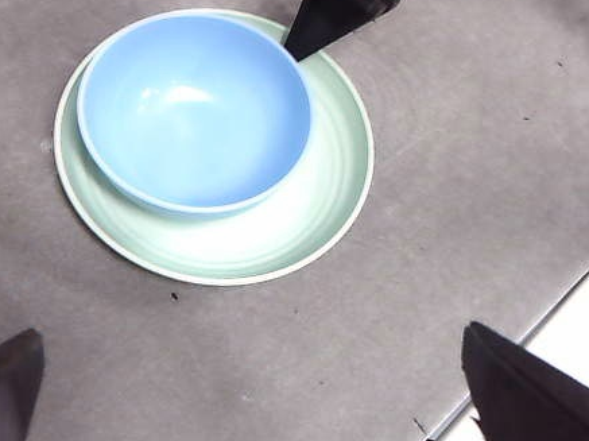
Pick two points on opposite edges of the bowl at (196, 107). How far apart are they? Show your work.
Actual span: about 14.8 cm
Opposite edges: (77, 113), (310, 113)
Span in the image = 310 - 77 = 233 px
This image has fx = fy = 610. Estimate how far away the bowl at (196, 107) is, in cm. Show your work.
Depth = focal length * actual span / span in the image = 610 * 14.8 / 233 = 38.7 cm
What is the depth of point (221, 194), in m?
0.397
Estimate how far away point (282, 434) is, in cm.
33.5
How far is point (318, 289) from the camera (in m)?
0.383
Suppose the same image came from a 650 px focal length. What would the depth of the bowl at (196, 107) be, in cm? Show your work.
Depth = focal length * actual span / span in the image = 650 * 14.8 / 233 = 41.3 cm
